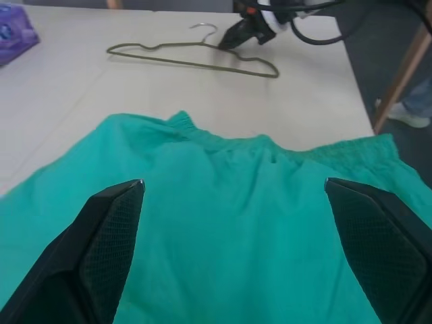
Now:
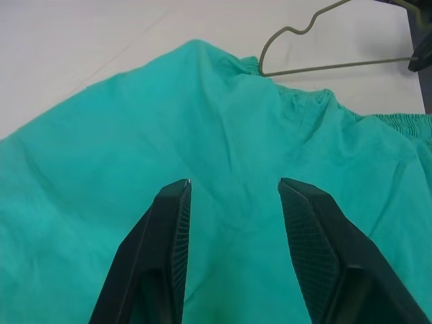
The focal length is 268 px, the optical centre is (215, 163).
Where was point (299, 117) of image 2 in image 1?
[234, 179]
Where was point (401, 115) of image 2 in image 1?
[344, 143]
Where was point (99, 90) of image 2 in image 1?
[12, 199]
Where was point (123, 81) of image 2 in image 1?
[40, 181]
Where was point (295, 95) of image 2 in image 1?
[229, 150]
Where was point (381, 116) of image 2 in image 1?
[324, 147]
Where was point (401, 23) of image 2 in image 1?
[330, 34]
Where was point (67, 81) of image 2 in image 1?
out of view
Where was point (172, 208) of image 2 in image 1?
on the gripper
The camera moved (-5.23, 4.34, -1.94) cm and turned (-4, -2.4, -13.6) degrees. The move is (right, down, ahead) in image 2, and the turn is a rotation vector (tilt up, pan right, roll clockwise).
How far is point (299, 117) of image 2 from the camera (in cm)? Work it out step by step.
Match in image 1: (234, 179)
Lens distortion: small
With the camera's turn undone = (234, 179) rotated by (4, 2.4, 13.6) degrees = (243, 166)
Shift in x = 243 - 299 = -56 px
Pixels from centre = 243 - 215 = 28 px
Depth = (focal length · move right - pixels from centre · move ahead) / shift = (268 · (-5.23) - 28 · (-1.94)) / (-56) = (-1401.64 - (-54.32)) / (-56) = -1347.32 / (-56) = 24.1 cm
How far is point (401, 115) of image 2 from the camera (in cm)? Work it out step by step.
Match in image 1: (344, 143)
Lens distortion: small
With the camera's turn undone = (344, 143) rotated by (4, 2.4, 13.6) degrees = (362, 157)
Shift in y = 157 - 115 = 42 px
Pixels from centre = 157 - 163 = -6 px
Depth = (focal length · move down - pixels from centre · move ahead) / shift = (268 · 4.34 - (-6) · (-1.94)) / 42 = (1163.12 - 11.64) / 42 = 1151.48 / 42 = 27.4 cm
